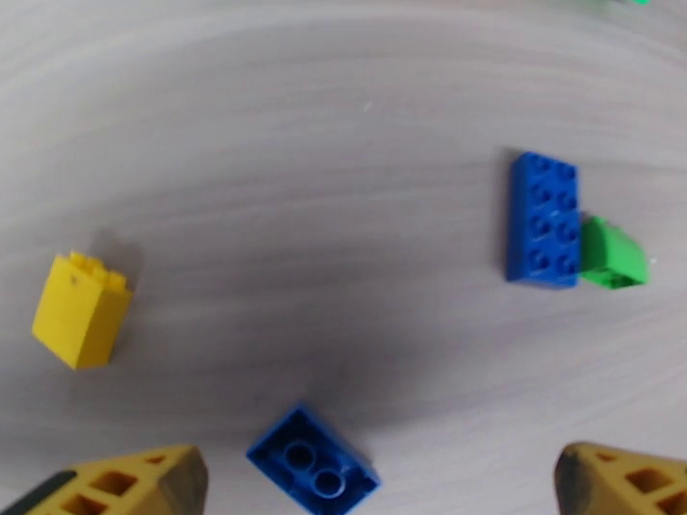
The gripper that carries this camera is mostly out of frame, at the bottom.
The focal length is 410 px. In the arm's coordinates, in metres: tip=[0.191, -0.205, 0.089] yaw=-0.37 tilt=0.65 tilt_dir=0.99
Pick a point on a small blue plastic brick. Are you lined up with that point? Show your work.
Small blue plastic brick: pixel (314, 478)
Where the gripper would land if it went straight down: (345, 417)
Gap right in the image ≈ -0.015 m
Gap up in the image ≈ -0.023 m
Image right, in the arm's axes = (cos(yaw), sin(yaw)) = (cos(-0.37), sin(-0.37)) = (0.932, -0.362)
Image up, in the arm's axes = (-sin(yaw), cos(yaw)) = (0.362, 0.932)
Move = gap right × image right + gap up × image up = -0.015 × (0.932, -0.362) + (-0.023) × (0.362, 0.932) = (-0.022, -0.016) m
New position = tip + move = (0.191, -0.205) + (-0.022, -0.016) = (0.169, -0.221) m
Length of the move = √((-0.022)² + (-0.016)²) = 0.027 m
Lined up (within 0.02 m)? 0.027 ≥ 0.02, so no
